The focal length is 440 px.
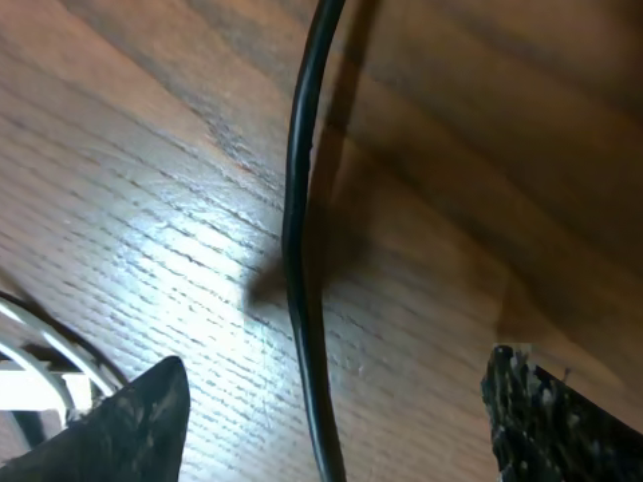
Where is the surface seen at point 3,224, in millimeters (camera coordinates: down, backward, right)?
(-5, -118, -87)

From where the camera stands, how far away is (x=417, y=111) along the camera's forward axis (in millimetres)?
96

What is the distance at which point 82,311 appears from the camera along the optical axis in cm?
12.3

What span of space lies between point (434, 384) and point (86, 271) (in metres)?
0.099

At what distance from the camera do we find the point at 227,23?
0.096m

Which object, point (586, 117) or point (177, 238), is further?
point (177, 238)

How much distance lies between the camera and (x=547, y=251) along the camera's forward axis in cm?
10.1

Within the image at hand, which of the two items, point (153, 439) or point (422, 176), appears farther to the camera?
point (422, 176)

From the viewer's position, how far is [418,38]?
0.092 m

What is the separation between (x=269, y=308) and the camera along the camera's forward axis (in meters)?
0.114

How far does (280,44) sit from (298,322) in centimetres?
6.7

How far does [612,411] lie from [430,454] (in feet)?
0.158

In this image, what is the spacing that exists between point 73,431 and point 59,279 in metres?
0.071

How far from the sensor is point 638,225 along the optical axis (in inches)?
3.79

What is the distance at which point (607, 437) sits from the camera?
61mm

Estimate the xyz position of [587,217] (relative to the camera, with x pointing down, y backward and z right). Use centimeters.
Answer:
(-0.5, -9.7, 6.0)

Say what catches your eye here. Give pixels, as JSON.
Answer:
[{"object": "black cord", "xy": [296, 269]}]
